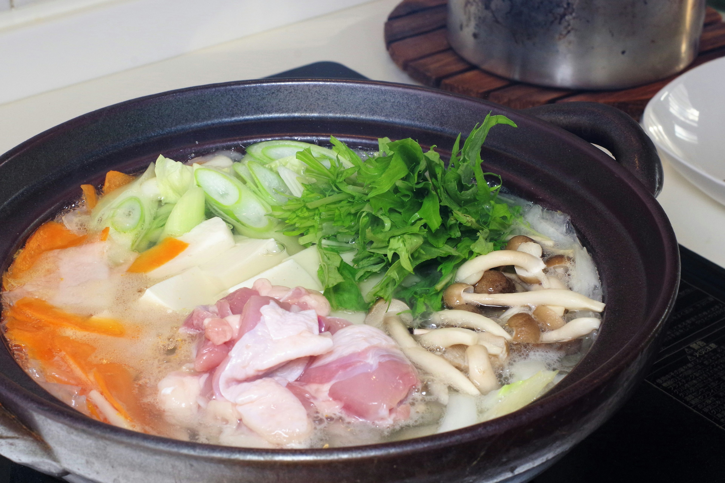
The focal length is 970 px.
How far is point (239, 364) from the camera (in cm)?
36.6
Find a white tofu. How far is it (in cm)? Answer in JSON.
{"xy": [284, 277], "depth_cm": 42.4}
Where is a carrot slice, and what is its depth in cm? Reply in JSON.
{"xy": [65, 317], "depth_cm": 40.1}
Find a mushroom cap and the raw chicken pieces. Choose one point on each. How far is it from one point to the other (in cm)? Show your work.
Mushroom cap: at (494, 283), depth: about 41.5 cm
Raw chicken pieces: at (284, 368), depth: about 37.5 cm
Offset across the image: about 9.3 cm
Depth offset = 41.5 - 37.5 = 4.0 cm
Straight-line distance = sqrt(offset across the image^2 + depth offset^2) = sqrt(9.3^2 + 4.0^2) = 10.1 cm
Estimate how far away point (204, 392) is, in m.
0.37
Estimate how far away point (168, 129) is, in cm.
47.3
